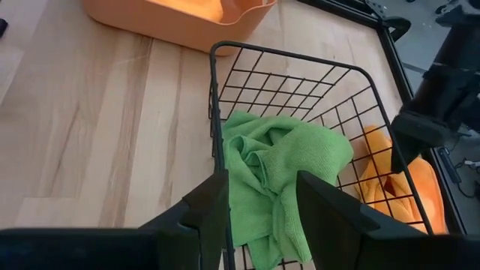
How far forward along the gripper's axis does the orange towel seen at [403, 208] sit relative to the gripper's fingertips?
0.193 meters
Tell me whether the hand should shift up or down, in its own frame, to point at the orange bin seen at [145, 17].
up
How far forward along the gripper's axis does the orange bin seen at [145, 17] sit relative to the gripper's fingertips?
0.260 meters
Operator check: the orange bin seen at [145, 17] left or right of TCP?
left
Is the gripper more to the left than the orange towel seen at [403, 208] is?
yes
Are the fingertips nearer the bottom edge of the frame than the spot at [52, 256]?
no
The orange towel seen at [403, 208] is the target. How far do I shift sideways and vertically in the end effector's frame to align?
0.223 meters right; 0.165 meters down
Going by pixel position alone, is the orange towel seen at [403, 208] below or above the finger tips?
below
